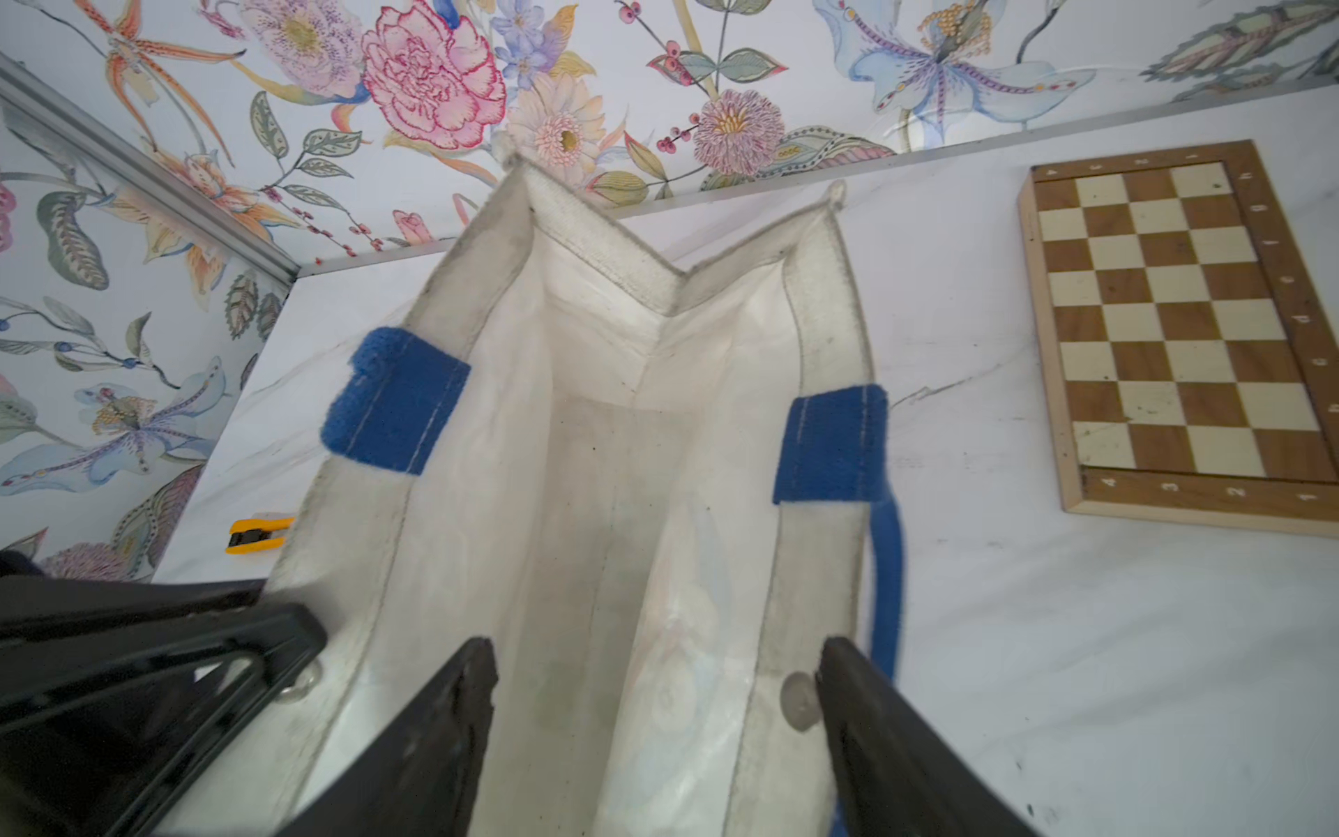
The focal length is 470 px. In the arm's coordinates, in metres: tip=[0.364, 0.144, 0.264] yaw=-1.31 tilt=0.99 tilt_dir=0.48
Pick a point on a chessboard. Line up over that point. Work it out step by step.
Chessboard: at (1183, 329)
Spot straight below the gripper: (780, 672)
Offset right in the image ≈ 0.262 m
Offset up in the image ≈ 0.170 m
Image right, in the arm's axes = (cos(yaw), sin(yaw)) = (cos(-1.31), sin(-1.31)) = (0.258, -0.966)
Image up, in the arm's axes = (-sin(yaw), cos(yaw)) = (0.966, 0.258)
Move = offset right × image right + offset up × image up = 0.262 × (0.258, -0.966) + 0.170 × (0.966, 0.258) = (0.232, -0.209) m
Goal = tip + move = (0.364, 0.144) + (0.232, -0.209) = (0.596, -0.065) m
Distance to move = √(0.232² + (-0.209)²) = 0.312 m
Already lined up (within 0.02 m)? 0.312 ≥ 0.02, so no
